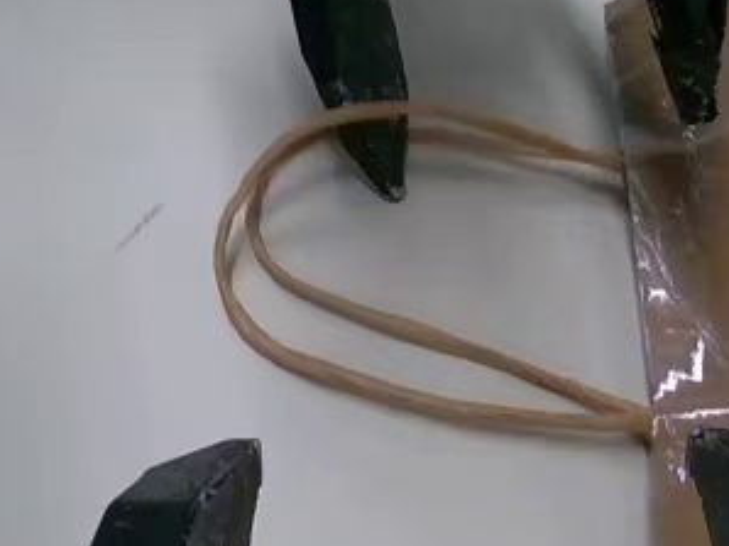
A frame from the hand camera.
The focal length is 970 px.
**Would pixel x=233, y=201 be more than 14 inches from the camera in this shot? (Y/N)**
N

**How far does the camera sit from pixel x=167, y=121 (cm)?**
24.4 centimetres

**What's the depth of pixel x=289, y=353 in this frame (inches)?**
7.8 inches

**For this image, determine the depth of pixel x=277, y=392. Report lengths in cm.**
19.5 centimetres

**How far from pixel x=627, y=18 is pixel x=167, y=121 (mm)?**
123 millimetres

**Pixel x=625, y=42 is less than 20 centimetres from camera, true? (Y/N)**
N

